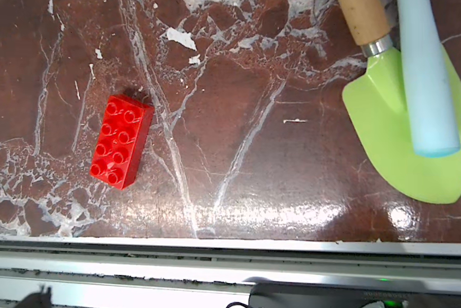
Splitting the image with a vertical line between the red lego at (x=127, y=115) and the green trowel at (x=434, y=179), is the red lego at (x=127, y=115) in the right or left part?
Left.
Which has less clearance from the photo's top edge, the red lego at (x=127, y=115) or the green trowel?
The red lego.
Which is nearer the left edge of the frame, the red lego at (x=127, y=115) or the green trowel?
The red lego.
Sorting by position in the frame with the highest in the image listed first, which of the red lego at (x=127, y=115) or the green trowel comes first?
The red lego.
